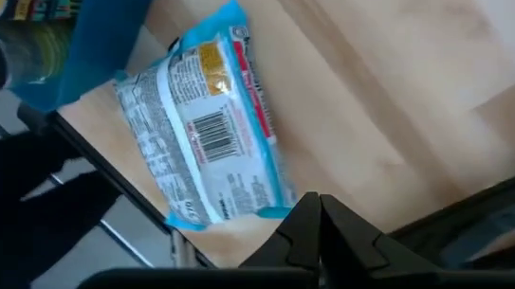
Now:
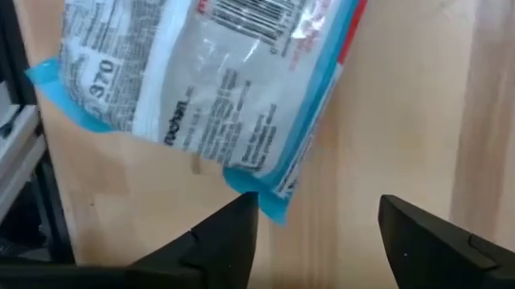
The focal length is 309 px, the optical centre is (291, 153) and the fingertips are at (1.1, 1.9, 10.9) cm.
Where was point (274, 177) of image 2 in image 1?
[279, 201]
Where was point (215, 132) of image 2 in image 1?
[240, 202]
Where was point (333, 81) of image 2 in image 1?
[271, 146]
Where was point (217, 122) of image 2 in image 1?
[238, 198]
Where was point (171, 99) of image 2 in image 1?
[216, 202]
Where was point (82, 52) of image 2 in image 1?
[177, 204]
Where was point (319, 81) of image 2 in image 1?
[264, 152]
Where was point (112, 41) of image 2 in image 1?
[183, 194]
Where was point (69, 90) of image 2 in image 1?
[184, 220]
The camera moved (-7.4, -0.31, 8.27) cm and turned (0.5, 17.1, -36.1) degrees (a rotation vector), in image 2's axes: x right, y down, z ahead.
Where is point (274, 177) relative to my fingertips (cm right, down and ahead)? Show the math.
Match in image 1: (279, 201)
Lens distortion: small
With the camera's turn undone = (279, 201) rotated by (-0.5, -17.1, 36.1) degrees = (159, 160)
Disparity in x = 159 - 274 = -115 px
Pixels from centre = 159 - 291 = -132 px
Depth = (focal length * move right - pixels from centre * move ahead) / disparity = (309 * (-7.4) - (-132) * 8.27) / (-115) = (-2286.6 - (-1091.64)) / (-115) = -1194.96 / (-115) = 10.4 cm
Right of the camera = (x - centre x) * depth / focal length = (274 - 291) * 10.4 / 309 = -0.6 cm
Down from the camera = (y - centre y) * depth / focal length = (177 - 153) * 10.4 / 309 = 0.8 cm
From the fingertips = (right, down, depth) - fingertips = (-0.6, 0.8, 10.4) - (1.1, 1.9, 10.9) = (-1.7, -1.1, -0.5) cm
Is that point where the fingertips would close? maybe
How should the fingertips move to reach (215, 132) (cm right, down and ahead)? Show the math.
Match in image 1: (240, 202)
Lens distortion: small
With the camera's turn undone = (240, 202) rotated by (-0.5, -17.1, 36.1) degrees = (120, 136)
Disparity in x = 120 - 215 = -95 px
Pixels from centre = 120 - 291 = -171 px
Depth = (focal length * move right - pixels from centre * move ahead) / disparity = (309 * (-7.4) - (-171) * 8.27) / (-95) = (-2286.6 - (-1414.17)) / (-95) = -872.43 / (-95) = 9.2 cm
Right of the camera = (x - centre x) * depth / focal length = (215 - 291) * 9.2 / 309 = -2.3 cm
Down from the camera = (y - centre y) * depth / focal length = (132 - 153) * 9.2 / 309 = -0.6 cm
From the fingertips = (right, down, depth) - fingertips = (-2.3, -0.6, 9.2) - (1.1, 1.9, 10.9) = (-3.4, -2.5, -1.7) cm
Is that point where the fingertips would close? no
